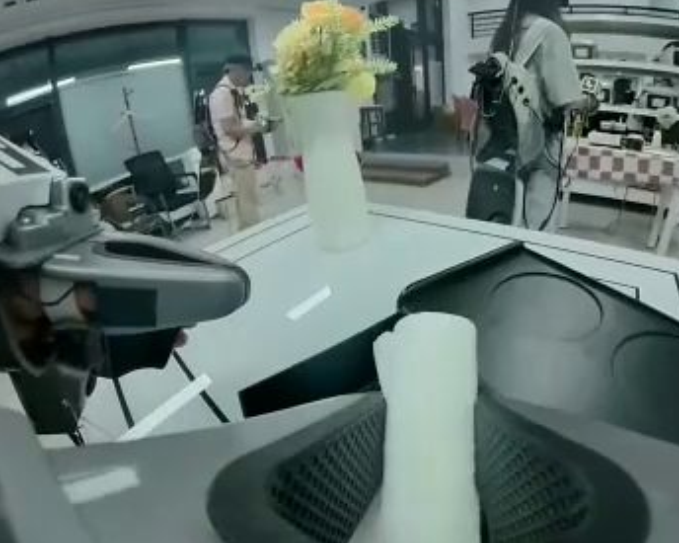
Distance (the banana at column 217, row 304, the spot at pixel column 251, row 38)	Not found
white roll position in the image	column 427, row 411
